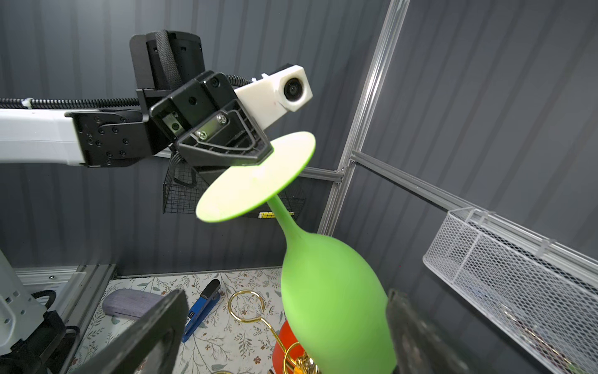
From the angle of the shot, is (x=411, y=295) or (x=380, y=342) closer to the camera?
(x=380, y=342)

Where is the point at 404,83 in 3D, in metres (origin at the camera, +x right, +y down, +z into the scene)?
(0.356, -0.284, 0.641)

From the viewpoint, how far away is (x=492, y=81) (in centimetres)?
44.2

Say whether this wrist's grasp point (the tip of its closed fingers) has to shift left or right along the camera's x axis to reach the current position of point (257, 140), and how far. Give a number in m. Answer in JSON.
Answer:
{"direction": "left", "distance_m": 0.021}

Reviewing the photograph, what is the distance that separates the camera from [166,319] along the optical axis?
7.5 centimetres

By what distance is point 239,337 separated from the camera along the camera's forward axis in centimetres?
55.2

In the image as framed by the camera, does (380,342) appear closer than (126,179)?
Yes

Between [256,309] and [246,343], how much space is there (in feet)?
0.320

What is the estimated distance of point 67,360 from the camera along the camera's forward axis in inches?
16.67

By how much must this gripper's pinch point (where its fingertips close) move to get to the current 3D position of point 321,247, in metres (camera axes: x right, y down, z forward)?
(0.025, -0.008, 0.053)

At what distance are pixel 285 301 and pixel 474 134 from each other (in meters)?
0.550

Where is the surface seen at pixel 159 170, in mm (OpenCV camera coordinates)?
(-369, -30, 603)

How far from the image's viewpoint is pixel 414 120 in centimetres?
60.1

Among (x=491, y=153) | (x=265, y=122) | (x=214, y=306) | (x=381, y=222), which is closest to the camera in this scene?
(x=265, y=122)

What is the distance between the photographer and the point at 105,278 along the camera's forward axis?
23.78 inches

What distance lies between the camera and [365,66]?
28.05 inches

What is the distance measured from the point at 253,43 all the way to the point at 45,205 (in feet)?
2.206

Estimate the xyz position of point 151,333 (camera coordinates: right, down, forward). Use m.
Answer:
(-0.044, 0.046, 0.068)

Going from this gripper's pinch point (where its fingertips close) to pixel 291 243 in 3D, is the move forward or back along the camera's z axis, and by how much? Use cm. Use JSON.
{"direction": "forward", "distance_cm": 5.1}

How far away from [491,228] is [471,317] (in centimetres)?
18.8

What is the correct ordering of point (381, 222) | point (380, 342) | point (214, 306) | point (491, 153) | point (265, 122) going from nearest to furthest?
point (380, 342) < point (265, 122) < point (491, 153) < point (214, 306) < point (381, 222)

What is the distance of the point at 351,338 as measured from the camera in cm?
12.9

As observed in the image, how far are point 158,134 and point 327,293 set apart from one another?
0.800ft

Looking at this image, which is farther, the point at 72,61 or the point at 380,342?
the point at 72,61

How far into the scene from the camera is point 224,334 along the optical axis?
21.52 inches

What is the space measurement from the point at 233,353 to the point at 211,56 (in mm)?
705

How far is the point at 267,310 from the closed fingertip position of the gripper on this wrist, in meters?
0.637
